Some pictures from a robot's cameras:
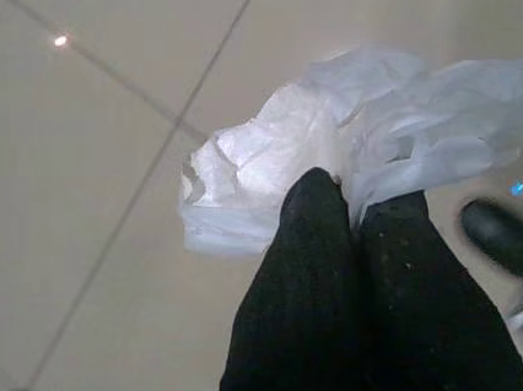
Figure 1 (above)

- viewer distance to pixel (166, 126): 75.5 cm.
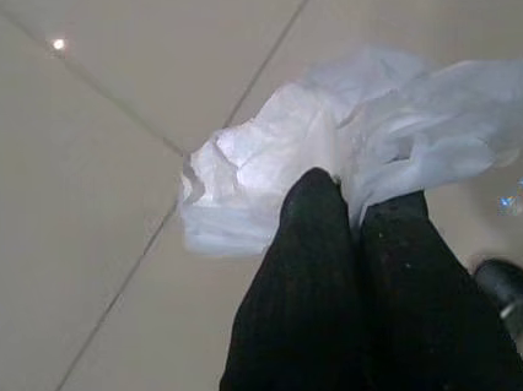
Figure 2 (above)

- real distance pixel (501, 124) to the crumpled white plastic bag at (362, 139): 2.5 cm.
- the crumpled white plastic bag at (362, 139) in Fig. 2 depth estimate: 8.9 cm.
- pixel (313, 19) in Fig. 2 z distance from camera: 63.3 cm.
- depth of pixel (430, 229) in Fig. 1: 7.0 cm.
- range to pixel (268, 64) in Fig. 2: 66.2 cm.
